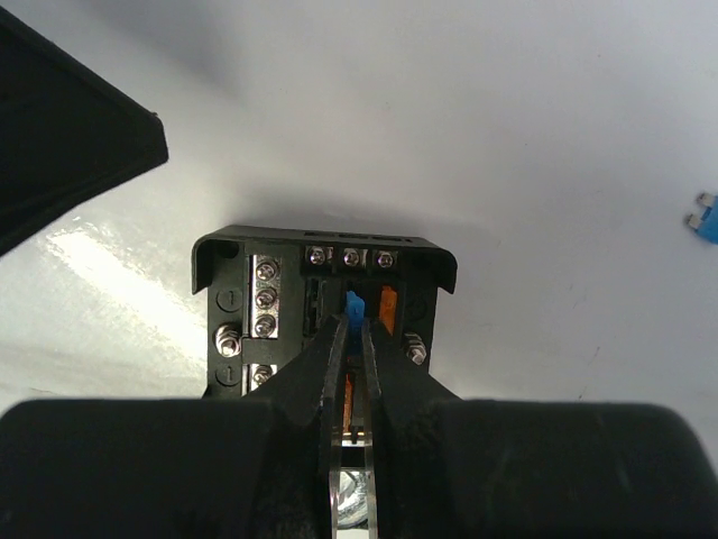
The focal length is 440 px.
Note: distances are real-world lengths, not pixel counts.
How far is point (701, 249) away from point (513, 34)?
0.124 meters

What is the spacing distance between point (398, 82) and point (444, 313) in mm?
94

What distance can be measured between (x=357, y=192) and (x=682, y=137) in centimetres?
13.6

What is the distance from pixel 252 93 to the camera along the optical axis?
16.2 centimetres

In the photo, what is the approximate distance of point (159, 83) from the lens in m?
0.159

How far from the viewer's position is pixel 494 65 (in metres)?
0.167

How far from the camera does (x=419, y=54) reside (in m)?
0.164

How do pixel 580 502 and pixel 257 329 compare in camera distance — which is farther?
pixel 257 329

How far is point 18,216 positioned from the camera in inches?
3.48

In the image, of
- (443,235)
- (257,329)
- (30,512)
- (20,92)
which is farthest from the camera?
(443,235)

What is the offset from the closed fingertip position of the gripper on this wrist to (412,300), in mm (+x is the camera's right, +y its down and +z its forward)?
(24, -8, 16)

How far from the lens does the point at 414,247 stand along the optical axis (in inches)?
5.94

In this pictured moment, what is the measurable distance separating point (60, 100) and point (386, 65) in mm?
111

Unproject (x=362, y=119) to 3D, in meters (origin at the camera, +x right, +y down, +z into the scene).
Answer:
(0.000, -0.058, 0.167)

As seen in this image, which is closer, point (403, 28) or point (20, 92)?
point (20, 92)

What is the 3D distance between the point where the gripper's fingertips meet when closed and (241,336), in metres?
0.040

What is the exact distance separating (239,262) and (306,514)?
10.1 cm

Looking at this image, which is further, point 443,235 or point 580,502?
point 443,235

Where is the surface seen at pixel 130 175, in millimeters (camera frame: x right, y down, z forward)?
(-58, -24, 110)

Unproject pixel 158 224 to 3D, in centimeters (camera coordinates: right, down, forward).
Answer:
(-7.8, -1.9, 16.9)

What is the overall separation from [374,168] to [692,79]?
13.3cm

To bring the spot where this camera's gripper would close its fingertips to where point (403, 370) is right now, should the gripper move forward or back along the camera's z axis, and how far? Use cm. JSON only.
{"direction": "back", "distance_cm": 5.4}

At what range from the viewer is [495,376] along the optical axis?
7.65 inches

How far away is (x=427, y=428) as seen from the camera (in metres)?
0.041

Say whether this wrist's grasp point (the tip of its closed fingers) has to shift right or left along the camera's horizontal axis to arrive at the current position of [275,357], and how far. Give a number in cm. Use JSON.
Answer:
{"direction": "left", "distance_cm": 2.6}

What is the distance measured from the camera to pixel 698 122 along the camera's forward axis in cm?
17.8

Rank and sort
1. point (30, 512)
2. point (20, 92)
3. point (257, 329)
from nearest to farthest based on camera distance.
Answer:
point (30, 512), point (20, 92), point (257, 329)
